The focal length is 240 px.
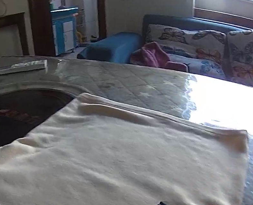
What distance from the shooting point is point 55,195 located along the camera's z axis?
0.203 meters

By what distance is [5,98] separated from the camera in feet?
1.421

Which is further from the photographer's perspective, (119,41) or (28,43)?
(28,43)

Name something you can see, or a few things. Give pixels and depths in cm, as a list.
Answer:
- cream sweater [110, 167]: 24.7 cm
- sofa [238, 53]: 159.0 cm
- round black inset [17, 113]: 37.3 cm

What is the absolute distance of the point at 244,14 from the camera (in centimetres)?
217.1

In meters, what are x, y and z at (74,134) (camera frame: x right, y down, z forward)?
(-0.068, 0.042, 0.307)

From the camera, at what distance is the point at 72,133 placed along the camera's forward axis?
309 millimetres

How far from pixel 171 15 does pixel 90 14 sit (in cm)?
269.3

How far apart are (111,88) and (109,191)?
27.3 cm

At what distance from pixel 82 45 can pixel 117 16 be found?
206.5cm

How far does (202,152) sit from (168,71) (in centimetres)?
33.6

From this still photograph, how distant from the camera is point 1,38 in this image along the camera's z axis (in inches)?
95.60

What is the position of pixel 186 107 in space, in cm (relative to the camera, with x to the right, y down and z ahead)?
(10.2, 0.6, 40.1)

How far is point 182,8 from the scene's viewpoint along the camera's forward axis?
1.839 m

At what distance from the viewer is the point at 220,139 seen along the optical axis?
1.007 feet

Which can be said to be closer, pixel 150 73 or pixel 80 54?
pixel 150 73

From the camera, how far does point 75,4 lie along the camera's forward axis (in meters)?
4.008

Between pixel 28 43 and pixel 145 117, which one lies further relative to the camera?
pixel 28 43
